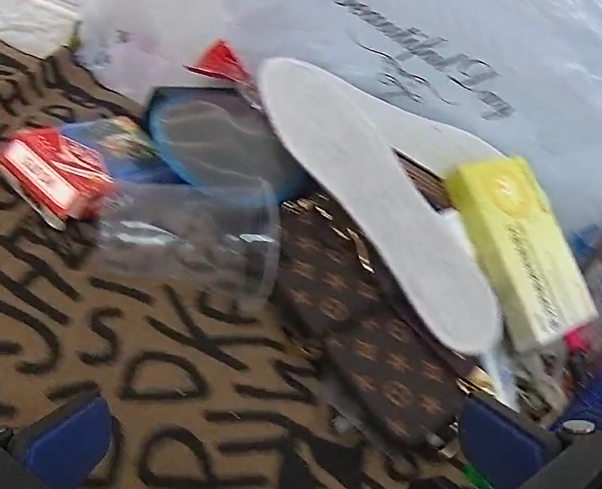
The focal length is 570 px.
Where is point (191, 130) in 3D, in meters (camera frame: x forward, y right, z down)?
(0.316, -0.062, -0.065)

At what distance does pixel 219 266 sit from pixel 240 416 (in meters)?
0.08

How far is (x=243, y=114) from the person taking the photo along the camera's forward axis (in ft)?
1.09

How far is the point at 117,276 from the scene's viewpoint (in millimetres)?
272

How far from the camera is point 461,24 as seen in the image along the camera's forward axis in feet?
1.23

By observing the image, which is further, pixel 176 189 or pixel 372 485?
pixel 176 189

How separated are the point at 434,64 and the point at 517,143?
9.3 centimetres

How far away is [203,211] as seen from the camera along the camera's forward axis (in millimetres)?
287

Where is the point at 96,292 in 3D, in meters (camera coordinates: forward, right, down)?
(0.259, -0.097, 0.022)

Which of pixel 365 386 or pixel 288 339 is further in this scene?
pixel 288 339

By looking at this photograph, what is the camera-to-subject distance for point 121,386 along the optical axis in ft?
0.75

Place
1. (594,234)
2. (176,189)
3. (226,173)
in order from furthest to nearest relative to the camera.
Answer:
(594,234) > (226,173) > (176,189)

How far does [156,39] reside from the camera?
0.41m

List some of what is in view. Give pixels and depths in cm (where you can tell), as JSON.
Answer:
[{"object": "blue round lid", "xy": [216, 139], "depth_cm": 31.6}, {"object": "red card pack", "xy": [54, 173], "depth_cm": 26.7}, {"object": "yellow box", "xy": [523, 254], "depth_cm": 32.9}, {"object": "white insole", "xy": [369, 200], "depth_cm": 31.4}, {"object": "clear plastic cup", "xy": [200, 246]}, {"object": "brown monogram wallet", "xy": [369, 354], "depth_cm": 28.0}]

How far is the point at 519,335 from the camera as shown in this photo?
1.048 feet

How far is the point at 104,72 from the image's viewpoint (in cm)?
43.3

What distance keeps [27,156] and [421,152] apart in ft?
0.80

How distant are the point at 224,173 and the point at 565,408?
25.5 centimetres
